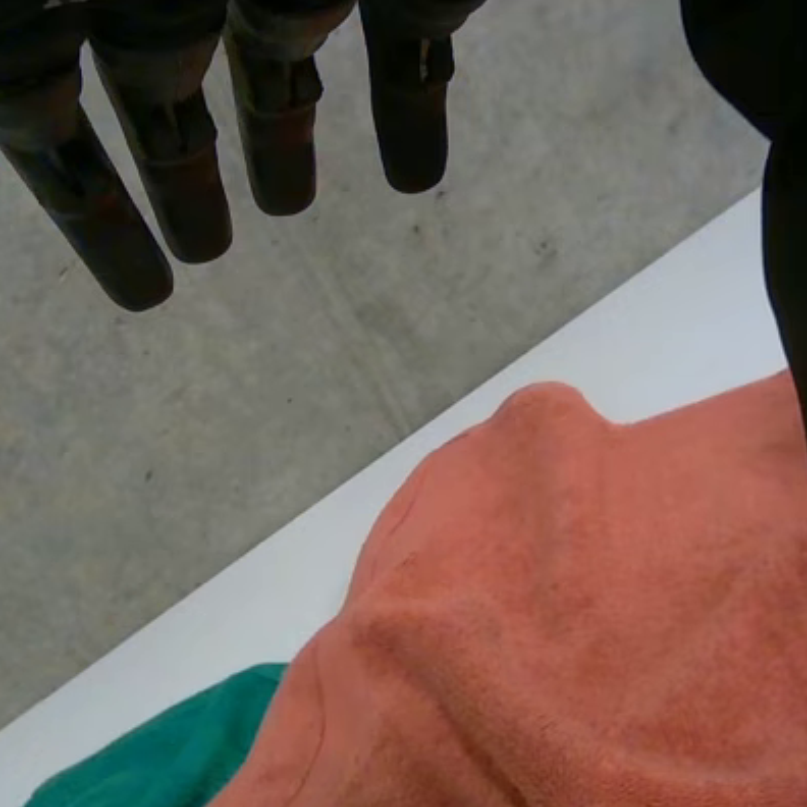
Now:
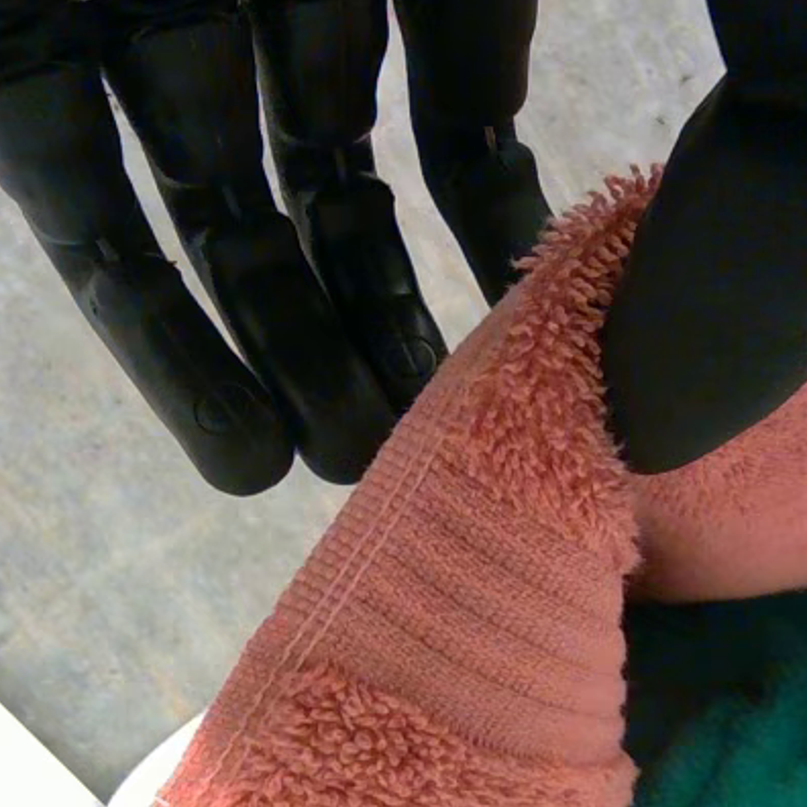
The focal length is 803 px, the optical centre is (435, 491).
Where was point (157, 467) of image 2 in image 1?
out of view
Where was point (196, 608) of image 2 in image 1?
out of view
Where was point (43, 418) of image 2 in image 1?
out of view
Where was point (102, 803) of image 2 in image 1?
out of view
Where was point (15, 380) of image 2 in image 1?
out of view
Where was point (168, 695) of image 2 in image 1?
out of view
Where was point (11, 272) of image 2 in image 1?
out of view
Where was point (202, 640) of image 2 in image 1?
out of view
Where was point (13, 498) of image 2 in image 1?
out of view
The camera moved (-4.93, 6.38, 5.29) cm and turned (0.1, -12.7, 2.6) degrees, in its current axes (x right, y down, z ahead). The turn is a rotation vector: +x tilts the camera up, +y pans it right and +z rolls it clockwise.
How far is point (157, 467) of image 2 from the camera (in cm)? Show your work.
Same point in image 1: out of view, so can't triangulate
Depth ≈ 57.4 cm
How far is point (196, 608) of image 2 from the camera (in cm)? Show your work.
Same point in image 1: out of view, so can't triangulate
Depth ≈ 59.9 cm
